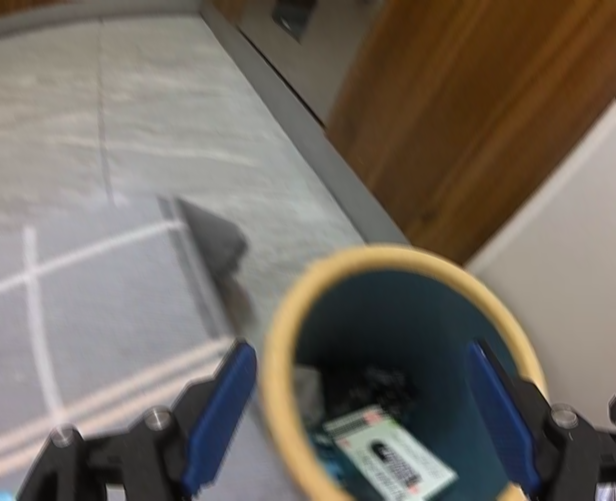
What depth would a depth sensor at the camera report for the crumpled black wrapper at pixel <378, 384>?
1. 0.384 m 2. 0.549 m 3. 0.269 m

1.

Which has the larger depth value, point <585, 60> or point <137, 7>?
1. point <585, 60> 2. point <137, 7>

2.

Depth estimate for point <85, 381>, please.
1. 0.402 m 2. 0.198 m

2.

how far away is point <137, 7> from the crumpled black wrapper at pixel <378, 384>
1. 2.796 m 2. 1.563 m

2.

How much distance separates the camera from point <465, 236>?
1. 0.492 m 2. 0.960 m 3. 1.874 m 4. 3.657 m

1.

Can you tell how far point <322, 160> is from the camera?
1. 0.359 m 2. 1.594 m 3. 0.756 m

3.

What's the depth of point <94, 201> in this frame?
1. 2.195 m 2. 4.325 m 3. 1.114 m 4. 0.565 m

4.

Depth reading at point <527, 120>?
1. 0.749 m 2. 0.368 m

2.

